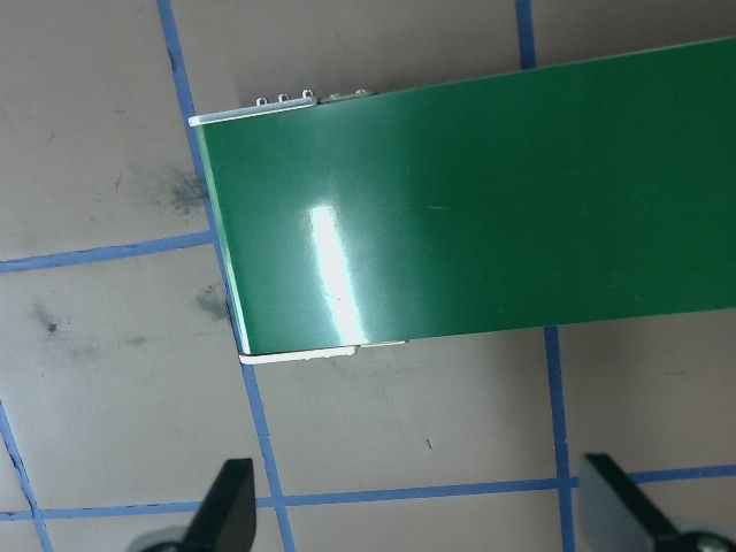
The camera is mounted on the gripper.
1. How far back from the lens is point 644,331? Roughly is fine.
The camera is 15 in from point 644,331.
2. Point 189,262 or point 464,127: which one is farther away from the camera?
Point 189,262 is the more distant one.
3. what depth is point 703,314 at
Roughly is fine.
Around 15 in.
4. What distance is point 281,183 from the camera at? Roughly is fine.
It's 13 in away.
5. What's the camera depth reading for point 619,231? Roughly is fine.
Somewhere near 12 in.
